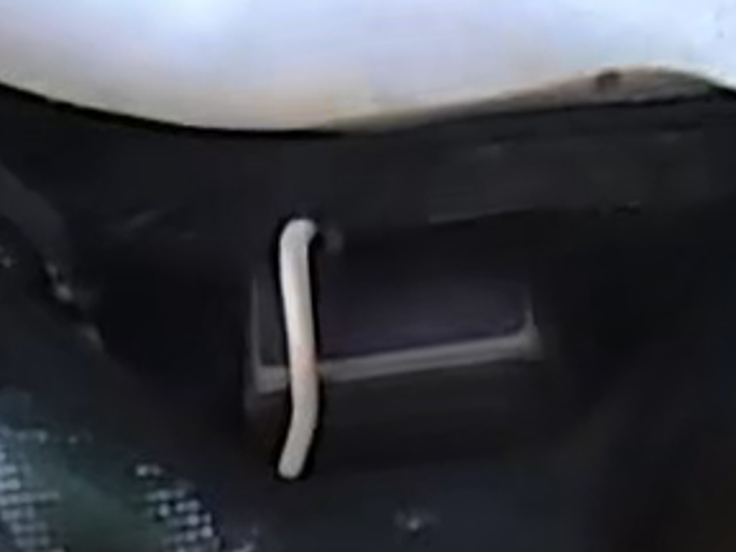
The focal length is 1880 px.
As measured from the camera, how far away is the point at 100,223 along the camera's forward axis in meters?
0.345

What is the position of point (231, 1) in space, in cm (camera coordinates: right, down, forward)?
(-2.2, -4.5, 30.5)

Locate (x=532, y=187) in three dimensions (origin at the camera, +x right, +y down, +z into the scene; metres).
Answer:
(0.028, -0.015, 0.319)

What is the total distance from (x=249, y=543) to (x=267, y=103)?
9.0cm

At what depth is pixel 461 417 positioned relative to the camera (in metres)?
0.335

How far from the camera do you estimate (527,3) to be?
0.985 feet

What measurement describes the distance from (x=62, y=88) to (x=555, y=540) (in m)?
0.129

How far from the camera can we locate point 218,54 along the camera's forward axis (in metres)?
0.318

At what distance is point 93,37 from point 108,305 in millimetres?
54

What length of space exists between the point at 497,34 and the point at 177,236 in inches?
2.89

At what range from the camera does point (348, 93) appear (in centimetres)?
32.3

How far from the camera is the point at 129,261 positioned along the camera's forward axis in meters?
0.346

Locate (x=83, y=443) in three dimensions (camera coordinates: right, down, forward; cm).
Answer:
(-5.4, 3.2, 36.3)

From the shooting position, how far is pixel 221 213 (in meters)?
0.339

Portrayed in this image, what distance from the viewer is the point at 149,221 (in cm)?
34.3

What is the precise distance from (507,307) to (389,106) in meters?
0.041

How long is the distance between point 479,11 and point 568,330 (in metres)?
0.062

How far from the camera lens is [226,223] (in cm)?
33.9
